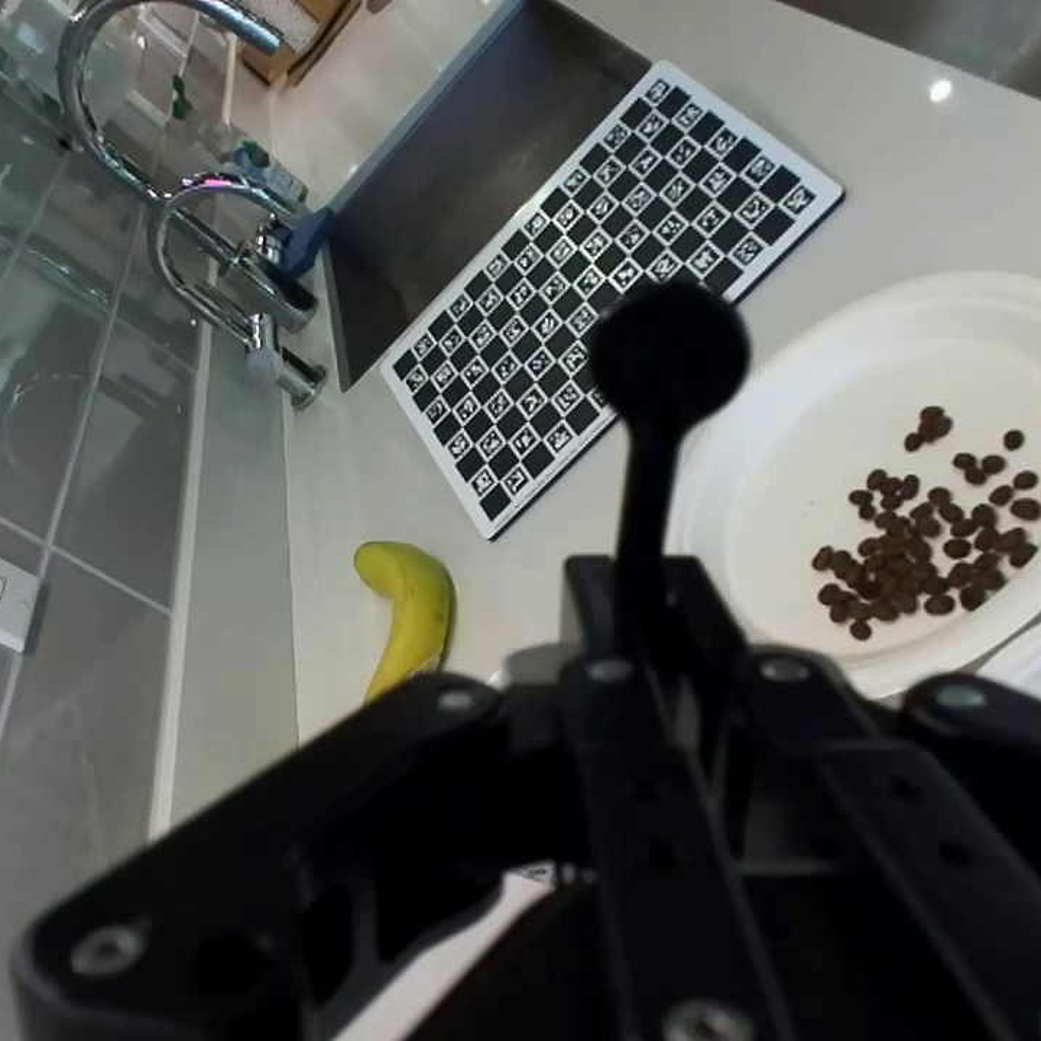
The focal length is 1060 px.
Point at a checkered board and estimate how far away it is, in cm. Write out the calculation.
Position in the image: (683, 197)
Endpoints: (429, 449), (754, 125)
Size in the image = sqrt((754 - 429)**2 + (449 - 125)**2) = 459 px
Actual size ~ 29.3 cm
Depth = focal length * actual size / size in the image = 1060 * 29.3 / 459 = 67.7 cm
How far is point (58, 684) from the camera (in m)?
0.628
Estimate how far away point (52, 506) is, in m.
0.747
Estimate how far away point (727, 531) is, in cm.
52.9
